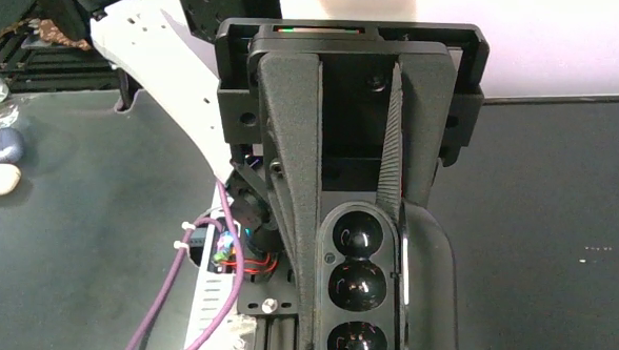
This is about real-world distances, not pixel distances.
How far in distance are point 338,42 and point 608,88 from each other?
785mm

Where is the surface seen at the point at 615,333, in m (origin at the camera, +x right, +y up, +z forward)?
(0.312, -0.162, 0.444)

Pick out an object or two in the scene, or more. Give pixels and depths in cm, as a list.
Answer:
- open charging case [362,291]: 13.0 cm

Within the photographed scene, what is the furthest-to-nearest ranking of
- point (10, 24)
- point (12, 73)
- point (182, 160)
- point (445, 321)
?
1. point (10, 24)
2. point (12, 73)
3. point (182, 160)
4. point (445, 321)

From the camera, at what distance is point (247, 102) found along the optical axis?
17.2cm

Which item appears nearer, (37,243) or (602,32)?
(37,243)

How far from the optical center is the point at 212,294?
20.04 inches

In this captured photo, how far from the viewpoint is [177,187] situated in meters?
0.61

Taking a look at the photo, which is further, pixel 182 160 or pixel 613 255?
pixel 182 160

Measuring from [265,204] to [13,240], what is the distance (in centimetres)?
35.3

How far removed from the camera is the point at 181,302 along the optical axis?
50.3 centimetres

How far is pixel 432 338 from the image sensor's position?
11.5 centimetres

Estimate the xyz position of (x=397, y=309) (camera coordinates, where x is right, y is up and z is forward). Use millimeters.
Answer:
(24, -37, 124)

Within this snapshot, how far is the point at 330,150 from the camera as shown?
0.17 metres

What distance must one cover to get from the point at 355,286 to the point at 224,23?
0.346 ft

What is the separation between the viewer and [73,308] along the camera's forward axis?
50.4 cm

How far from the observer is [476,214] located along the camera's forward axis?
55.2cm

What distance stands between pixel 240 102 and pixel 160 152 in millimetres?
516
